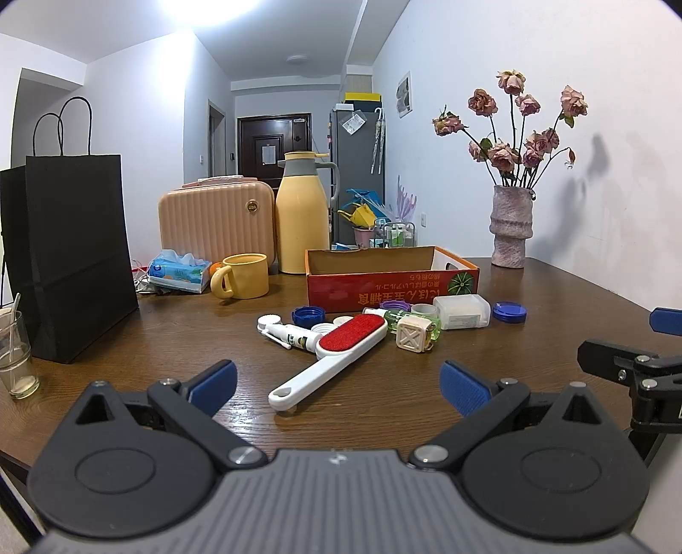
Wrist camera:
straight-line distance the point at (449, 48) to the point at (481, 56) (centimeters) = 42.3
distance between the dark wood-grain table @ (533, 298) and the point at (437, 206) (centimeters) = 145.0
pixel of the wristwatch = No wristwatch in this image
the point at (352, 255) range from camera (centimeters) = 77.2
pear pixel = Can't see any pear
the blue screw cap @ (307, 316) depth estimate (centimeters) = 53.3
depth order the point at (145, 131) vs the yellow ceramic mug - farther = point at (145, 131)
